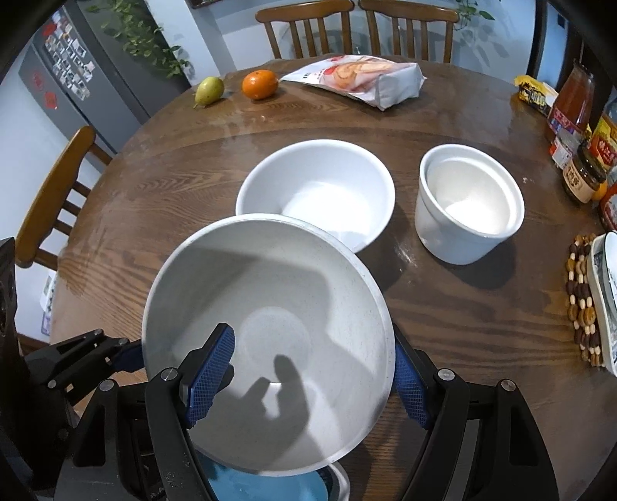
Find the distance between the pear near 209,89 and the camera. Looks like 327 millimetres.
What's the 3D distance the snack bag near 362,78 to the deep white bowl near 319,185? Roughly 166 millimetres.
At what distance from the camera does the surface at 469,126 appear? Roughly 223 millimetres from the viewpoint.
For the snack bag near 362,78 and the empty speckled white ceramic bowl near 269,347, which is farther from the camera? The more distant is the snack bag.
